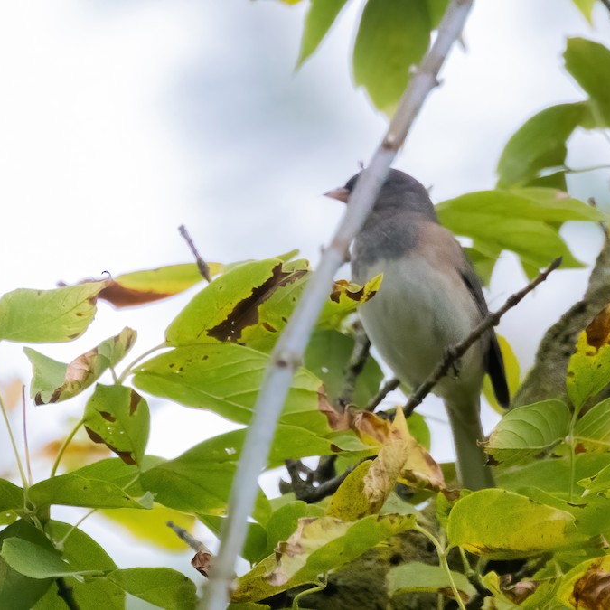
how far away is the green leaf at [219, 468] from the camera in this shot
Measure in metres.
0.592
